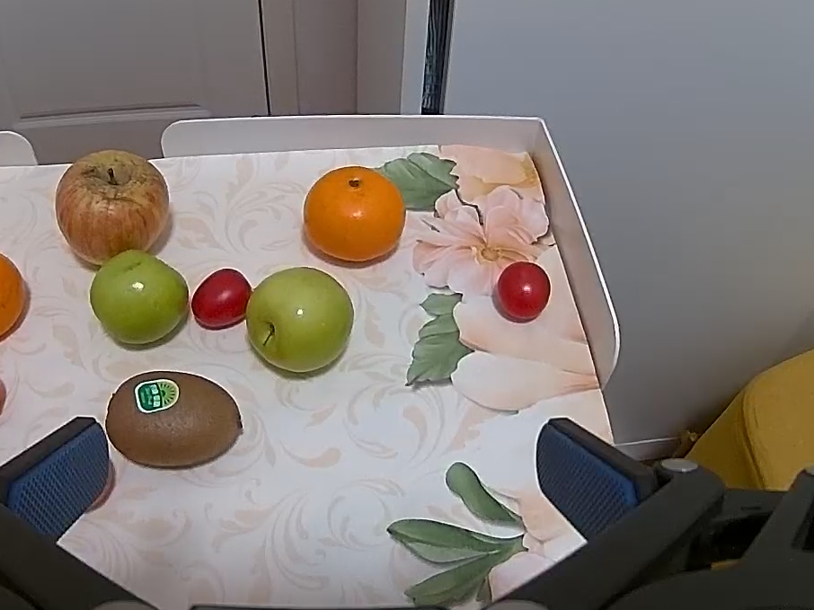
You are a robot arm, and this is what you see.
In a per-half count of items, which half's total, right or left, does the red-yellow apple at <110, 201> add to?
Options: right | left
left
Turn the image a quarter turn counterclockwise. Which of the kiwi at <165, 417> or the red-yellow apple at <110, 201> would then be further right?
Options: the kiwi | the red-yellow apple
the kiwi
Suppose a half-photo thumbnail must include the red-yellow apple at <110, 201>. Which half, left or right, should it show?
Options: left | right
left
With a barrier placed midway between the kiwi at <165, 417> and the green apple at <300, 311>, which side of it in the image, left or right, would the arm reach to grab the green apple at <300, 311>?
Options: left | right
right
